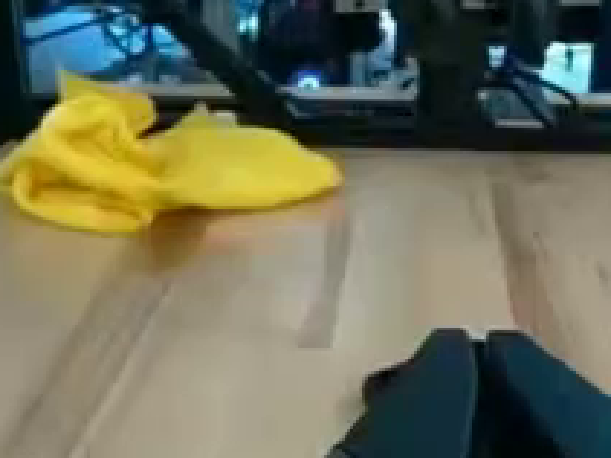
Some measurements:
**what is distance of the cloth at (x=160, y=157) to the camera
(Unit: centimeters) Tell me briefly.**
Seen from the camera, the cloth at (x=160, y=157) lies at a depth of 65.9 centimeters.

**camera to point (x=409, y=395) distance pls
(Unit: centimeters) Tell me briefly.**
In this image, the depth of point (x=409, y=395) is roughly 8.6 centimeters.

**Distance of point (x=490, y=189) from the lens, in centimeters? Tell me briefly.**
The camera is separated from point (x=490, y=189) by 65.7 centimeters.

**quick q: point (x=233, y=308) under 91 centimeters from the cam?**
Yes

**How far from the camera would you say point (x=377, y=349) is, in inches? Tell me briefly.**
The z-distance from the camera to point (x=377, y=349) is 18.3 inches.

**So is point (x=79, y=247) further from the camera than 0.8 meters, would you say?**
No

